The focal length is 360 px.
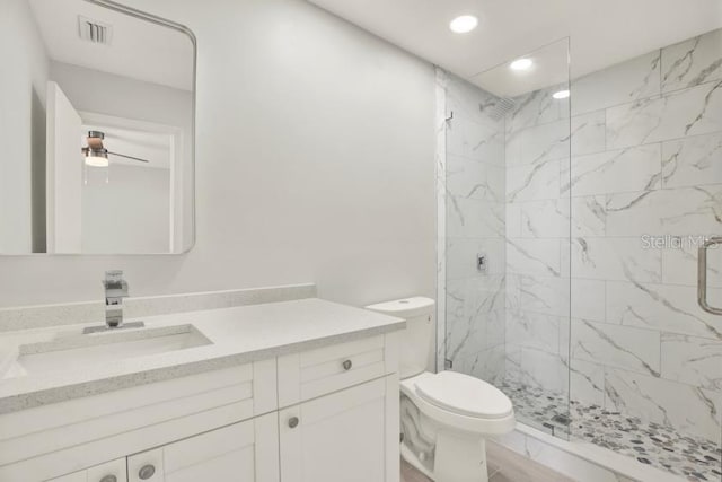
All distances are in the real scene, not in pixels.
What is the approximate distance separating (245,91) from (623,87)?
7.93 feet

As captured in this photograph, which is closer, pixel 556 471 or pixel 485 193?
pixel 556 471

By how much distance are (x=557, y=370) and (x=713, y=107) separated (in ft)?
6.00

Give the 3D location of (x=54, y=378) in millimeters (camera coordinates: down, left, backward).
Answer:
(287, 638, -759)

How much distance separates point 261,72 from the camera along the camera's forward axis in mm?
1602

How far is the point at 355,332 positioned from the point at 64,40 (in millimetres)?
1355

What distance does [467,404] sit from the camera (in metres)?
1.63

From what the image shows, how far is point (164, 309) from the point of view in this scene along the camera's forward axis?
4.42ft

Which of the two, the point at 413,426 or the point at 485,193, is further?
the point at 485,193

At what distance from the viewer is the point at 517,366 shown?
8.81ft

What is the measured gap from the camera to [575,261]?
262 cm

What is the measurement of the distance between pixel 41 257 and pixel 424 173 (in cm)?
190

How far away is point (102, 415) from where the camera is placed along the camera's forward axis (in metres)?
0.78

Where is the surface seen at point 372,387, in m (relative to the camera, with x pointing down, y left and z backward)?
(0.50, -0.04, -1.24)

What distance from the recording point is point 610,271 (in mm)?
2455

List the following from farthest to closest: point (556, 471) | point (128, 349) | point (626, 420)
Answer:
1. point (626, 420)
2. point (556, 471)
3. point (128, 349)

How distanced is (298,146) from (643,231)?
7.26 feet

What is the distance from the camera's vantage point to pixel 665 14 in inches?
75.0

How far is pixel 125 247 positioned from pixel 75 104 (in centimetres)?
50

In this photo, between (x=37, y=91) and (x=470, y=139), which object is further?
(x=470, y=139)

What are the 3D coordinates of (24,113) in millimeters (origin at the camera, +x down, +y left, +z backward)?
(-393, 1037, -1123)

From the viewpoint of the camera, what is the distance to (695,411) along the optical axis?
212 cm

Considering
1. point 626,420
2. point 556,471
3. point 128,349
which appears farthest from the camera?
point 626,420
